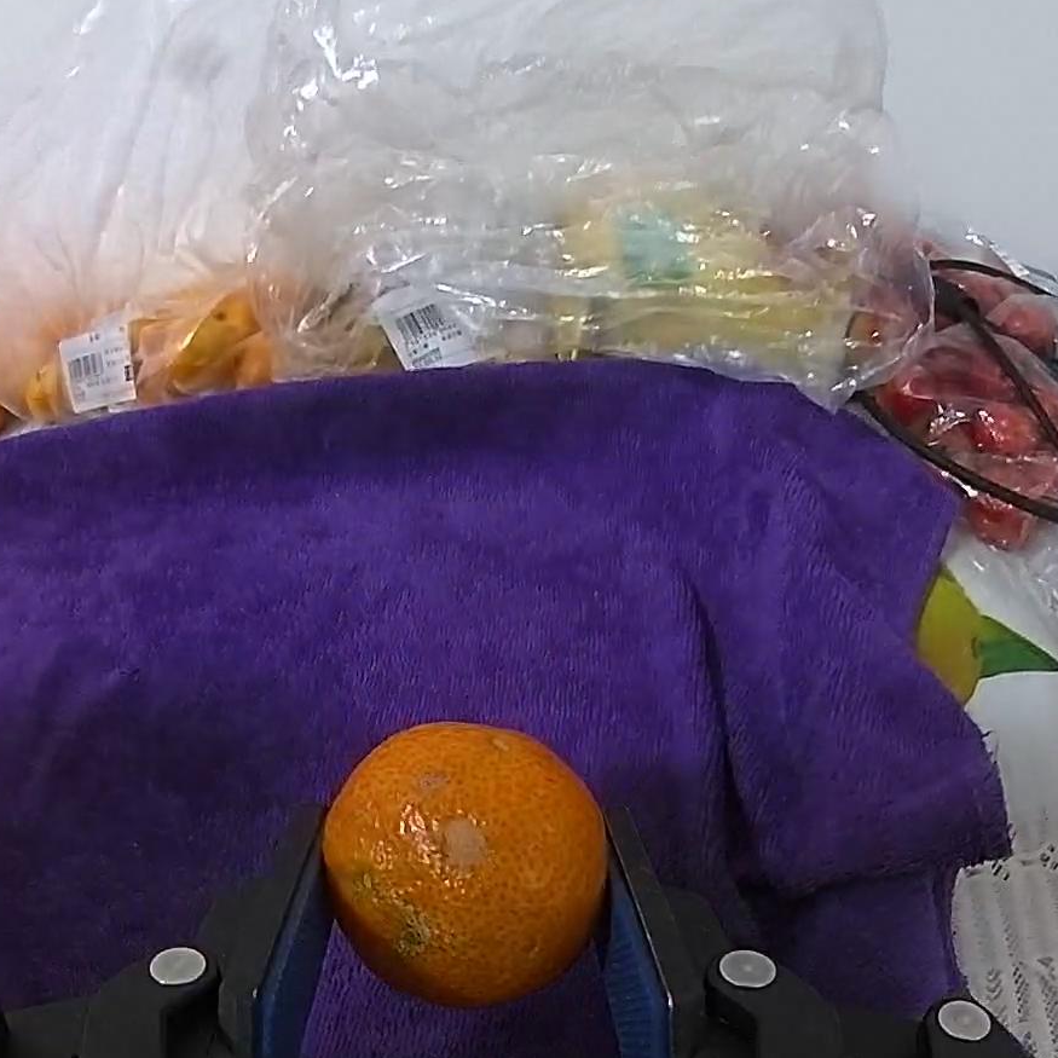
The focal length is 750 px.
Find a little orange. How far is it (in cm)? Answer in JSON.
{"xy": [464, 849], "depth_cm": 9.6}
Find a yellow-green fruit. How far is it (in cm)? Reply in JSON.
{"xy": [948, 625], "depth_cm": 16.6}
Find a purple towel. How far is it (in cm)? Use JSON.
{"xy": [122, 641], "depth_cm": 20.5}
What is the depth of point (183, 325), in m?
0.276
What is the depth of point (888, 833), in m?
0.098
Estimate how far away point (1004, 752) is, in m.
0.141
